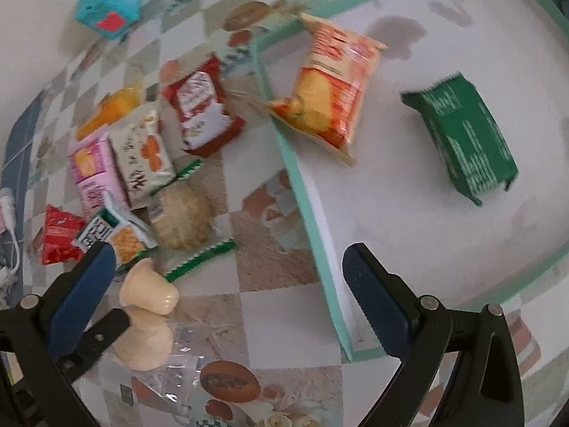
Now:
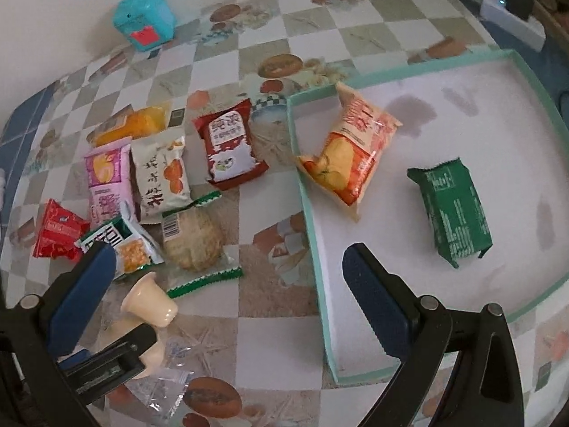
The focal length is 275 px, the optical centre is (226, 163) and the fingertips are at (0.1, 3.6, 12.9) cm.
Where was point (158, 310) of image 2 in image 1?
[156, 297]
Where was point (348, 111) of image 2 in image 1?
[316, 41]
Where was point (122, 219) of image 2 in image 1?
[106, 209]
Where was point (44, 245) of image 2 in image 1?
[49, 251]
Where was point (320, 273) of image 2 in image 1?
[314, 234]
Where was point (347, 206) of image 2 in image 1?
[336, 149]
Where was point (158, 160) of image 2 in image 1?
[134, 141]
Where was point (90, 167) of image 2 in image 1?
[74, 164]
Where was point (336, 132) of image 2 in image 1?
[305, 67]
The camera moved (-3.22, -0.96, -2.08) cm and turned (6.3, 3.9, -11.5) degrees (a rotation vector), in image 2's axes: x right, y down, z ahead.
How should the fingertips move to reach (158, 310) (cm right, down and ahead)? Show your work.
In image 1: (156, 297)
Lens distortion: large, but it has little effect on this depth
With the camera's turn undone = (156, 297) rotated by (-6.3, -3.9, 11.5) degrees = (100, 320)
Disparity in x = 100 − 158 = -58 px
Pixels from centre = 100 − 226 = -126 px
Depth = (focal length × move right − pixels from centre × move ahead) / disparity = (275 × (-3.22) − (-126) × (-2.08)) / (-58) = (-885.5 − 262.08) / (-58) = -1147.58 / (-58) = 19.8 cm
Right of the camera ≈ -5.7 cm
Down from the camera ≈ 12.1 cm
Offset = (right, down, depth) − fingertips = (-5.7, 12.1, 19.8) − (0.1, 3.6, 12.9) = (-5.8, 8.5, 6.9) cm
Between the fingers? no
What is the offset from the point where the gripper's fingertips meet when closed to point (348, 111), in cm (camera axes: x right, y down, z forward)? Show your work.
In image 1: (316, 41)
Lens distortion: large, but it has little effect on this depth
With the camera's turn undone = (316, 41) rotated by (-6.3, -3.9, 11.5) degrees = (311, 95)
Disparity in x = 311 − 348 = -37 px
Pixels from centre = 311 − 226 = 85 px
Depth = (focal length × move right − pixels from centre × move ahead) / disparity = (275 × (-3.22) − 85 × (-2.08)) / (-37) = (-885.5 − (-176.8)) / (-37) = -708.7 / (-37) = 19.2 cm
Right of the camera ≈ 9.2 cm
Down from the camera ≈ -3.9 cm
Offset = (right, down, depth) − fingertips = (9.2, -3.9, 19.2) − (0.1, 3.6, 12.9) = (9.1, -7.5, 6.3) cm
Between the fingers? no
